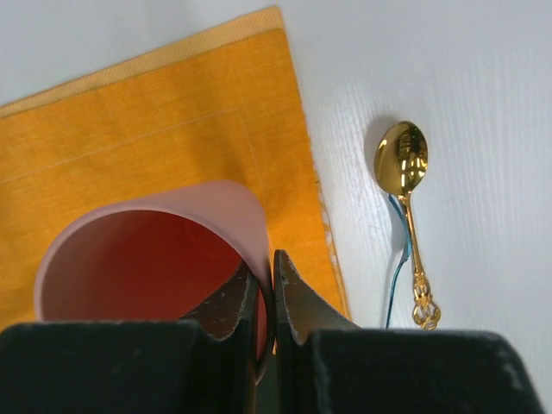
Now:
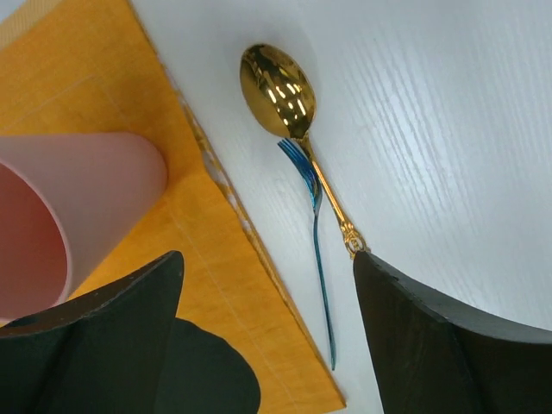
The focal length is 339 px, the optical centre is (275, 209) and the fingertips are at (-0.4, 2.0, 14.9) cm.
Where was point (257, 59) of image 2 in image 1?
[412, 142]
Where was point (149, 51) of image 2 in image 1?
[297, 100]
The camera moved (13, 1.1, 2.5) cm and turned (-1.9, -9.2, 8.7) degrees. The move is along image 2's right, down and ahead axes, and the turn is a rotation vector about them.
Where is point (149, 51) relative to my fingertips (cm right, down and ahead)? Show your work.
Match in image 1: (297, 100)
Lens distortion: small
Corrected for the turn = (297, 100) rotated by (1.9, 9.2, -8.7) degrees = (335, 79)
Shift in x = 335 - 149 = 186 px
Pixels from centre = 335 - 275 = 60 px
Depth = (focal length · move right - pixels from centre · move ahead) / shift = (339 · 13 - 60 · 2.5) / 186 = (4407 - 150) / 186 = 4257 / 186 = 22.9 cm
Right of the camera ≈ -8.6 cm
Down from the camera ≈ -10.8 cm
Offset = (right, down, depth) - fingertips = (-8.6, -10.8, 22.9) - (-0.4, 2.0, 14.9) = (-8.2, -12.8, 8.0) cm
Between the fingers? no
